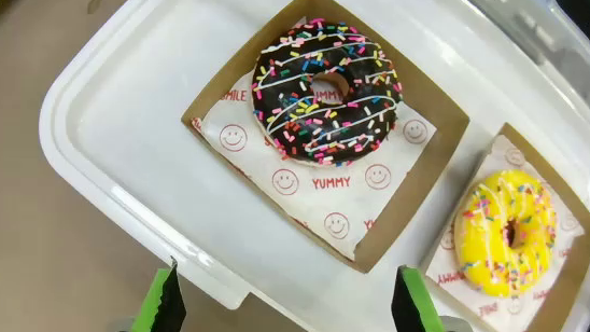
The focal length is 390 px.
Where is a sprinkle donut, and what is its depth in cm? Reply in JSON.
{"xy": [313, 130], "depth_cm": 22.0}
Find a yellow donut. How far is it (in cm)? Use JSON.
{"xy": [505, 230], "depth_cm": 22.9}
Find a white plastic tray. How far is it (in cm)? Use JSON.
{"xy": [114, 136], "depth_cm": 23.5}
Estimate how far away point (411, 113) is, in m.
0.266
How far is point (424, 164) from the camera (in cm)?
25.5
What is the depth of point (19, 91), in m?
0.241
